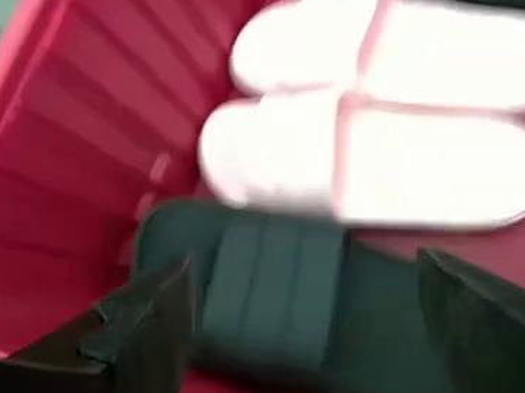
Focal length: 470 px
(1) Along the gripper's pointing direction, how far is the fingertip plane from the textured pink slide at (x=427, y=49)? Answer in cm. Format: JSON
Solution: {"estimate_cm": 25.9}
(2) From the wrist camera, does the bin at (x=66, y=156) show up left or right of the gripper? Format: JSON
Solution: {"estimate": "left"}
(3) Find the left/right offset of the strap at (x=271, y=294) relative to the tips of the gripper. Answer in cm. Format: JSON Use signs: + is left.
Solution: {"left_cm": 0.7}
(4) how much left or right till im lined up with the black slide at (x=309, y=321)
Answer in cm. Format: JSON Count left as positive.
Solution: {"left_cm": -1.3}
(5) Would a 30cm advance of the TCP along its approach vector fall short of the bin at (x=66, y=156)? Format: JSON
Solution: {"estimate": false}
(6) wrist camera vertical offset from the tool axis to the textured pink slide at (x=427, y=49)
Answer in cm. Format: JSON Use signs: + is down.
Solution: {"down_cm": -3.0}
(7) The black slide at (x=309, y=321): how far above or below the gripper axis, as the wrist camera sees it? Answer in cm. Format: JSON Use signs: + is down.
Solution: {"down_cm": 9.6}
